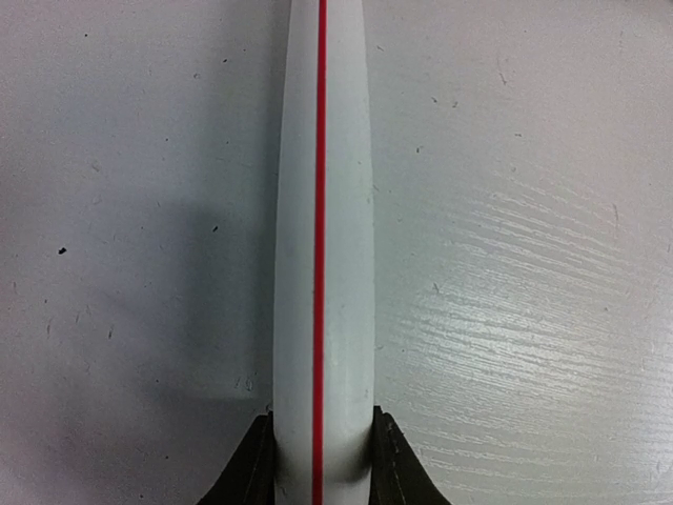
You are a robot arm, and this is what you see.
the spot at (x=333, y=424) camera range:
8.5 cm
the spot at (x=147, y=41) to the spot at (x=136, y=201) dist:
8.2 cm
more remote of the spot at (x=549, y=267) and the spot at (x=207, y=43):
the spot at (x=207, y=43)
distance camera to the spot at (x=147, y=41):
13.4 cm
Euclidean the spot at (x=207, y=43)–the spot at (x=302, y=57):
4.6 cm
